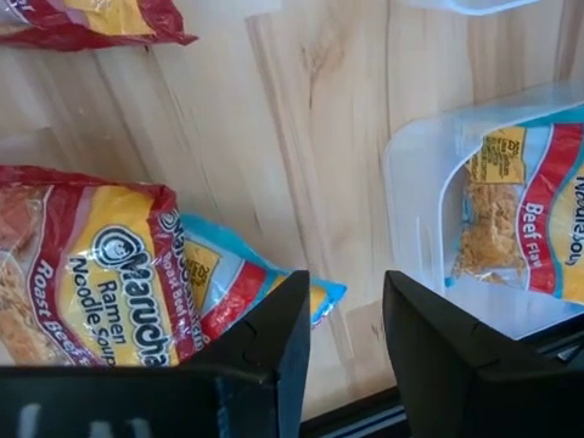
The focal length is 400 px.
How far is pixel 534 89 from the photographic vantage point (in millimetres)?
266

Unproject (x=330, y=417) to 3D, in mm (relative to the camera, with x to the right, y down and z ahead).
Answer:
(35, 180, 352)

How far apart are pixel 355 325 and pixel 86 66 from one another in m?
0.258

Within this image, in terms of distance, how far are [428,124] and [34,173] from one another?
9.09 inches

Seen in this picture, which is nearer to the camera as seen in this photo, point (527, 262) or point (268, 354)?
point (268, 354)

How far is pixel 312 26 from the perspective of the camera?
0.726 ft

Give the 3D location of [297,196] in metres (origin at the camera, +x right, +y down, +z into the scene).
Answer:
(0.004, -0.015, 0.263)

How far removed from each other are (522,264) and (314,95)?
175mm

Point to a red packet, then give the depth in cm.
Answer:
[63, 280], 19.9 cm

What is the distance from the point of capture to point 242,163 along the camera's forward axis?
9.67 inches

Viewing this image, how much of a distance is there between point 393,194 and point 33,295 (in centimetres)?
22.5

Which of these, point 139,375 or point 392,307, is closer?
point 139,375

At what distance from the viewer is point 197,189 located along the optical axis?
0.246m

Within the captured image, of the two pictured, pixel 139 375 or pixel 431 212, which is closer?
pixel 139 375

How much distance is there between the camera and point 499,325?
363mm

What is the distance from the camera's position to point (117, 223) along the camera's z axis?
19.0cm

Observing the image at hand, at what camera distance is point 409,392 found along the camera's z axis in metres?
0.083

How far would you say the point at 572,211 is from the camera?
0.221 m
